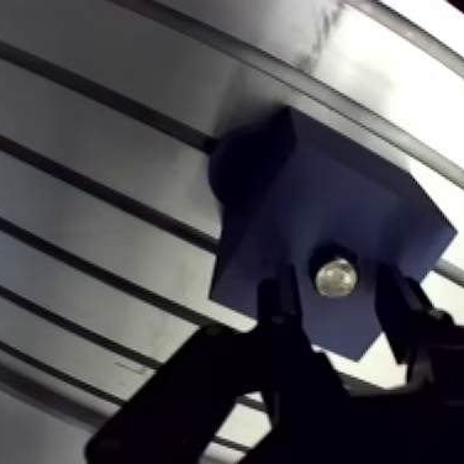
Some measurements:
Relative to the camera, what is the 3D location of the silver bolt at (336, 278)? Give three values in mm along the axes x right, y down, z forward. (31, 16, 176)
